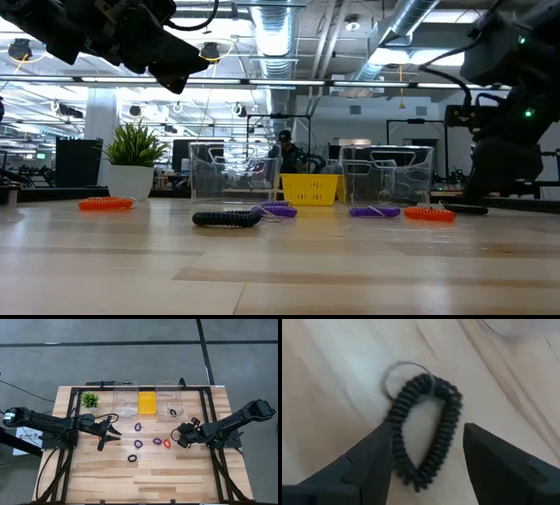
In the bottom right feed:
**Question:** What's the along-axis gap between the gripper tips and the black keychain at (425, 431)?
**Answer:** Approx. 16 millimetres.

